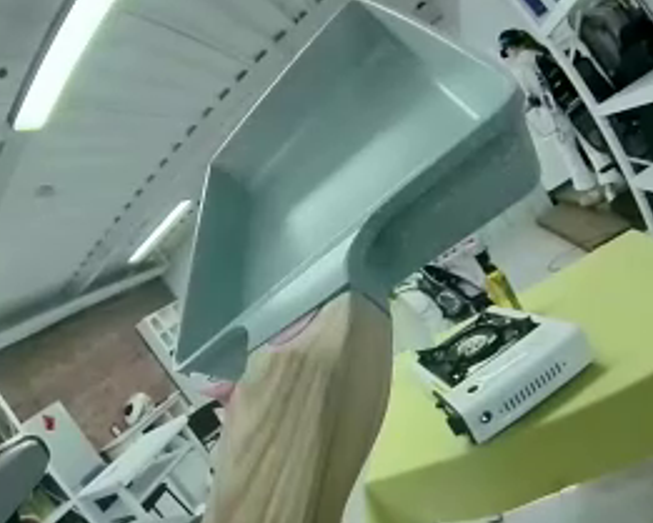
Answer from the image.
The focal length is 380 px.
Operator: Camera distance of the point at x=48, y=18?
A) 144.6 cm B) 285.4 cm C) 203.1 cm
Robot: A
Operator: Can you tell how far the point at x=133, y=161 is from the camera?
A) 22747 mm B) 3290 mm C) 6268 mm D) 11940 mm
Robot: B
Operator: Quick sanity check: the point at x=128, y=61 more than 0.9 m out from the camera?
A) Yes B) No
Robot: A
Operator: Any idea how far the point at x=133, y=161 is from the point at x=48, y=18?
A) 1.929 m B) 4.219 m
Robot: A
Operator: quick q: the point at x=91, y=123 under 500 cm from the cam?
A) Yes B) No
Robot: A
